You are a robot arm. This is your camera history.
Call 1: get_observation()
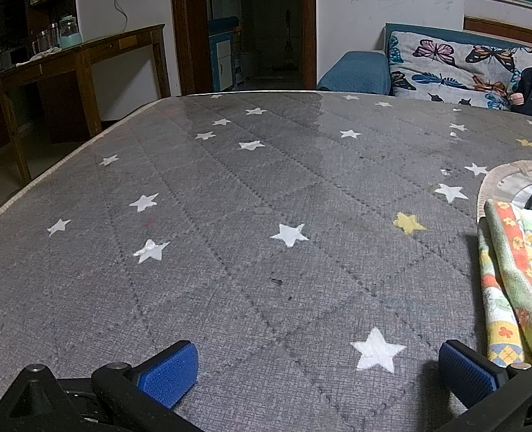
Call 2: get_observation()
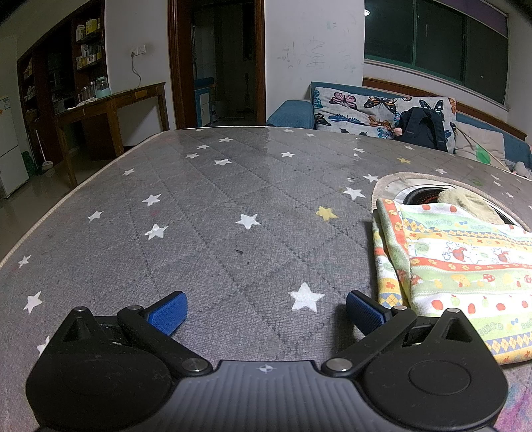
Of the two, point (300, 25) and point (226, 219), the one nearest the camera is point (226, 219).
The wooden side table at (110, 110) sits 1.32 m from the camera.
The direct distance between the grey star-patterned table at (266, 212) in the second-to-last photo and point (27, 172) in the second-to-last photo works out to 2.29 m.
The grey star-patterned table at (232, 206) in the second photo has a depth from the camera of 0.26 m.
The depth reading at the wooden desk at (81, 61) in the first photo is 1.53 m.
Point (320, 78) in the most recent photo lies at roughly 1.67 m from the camera.
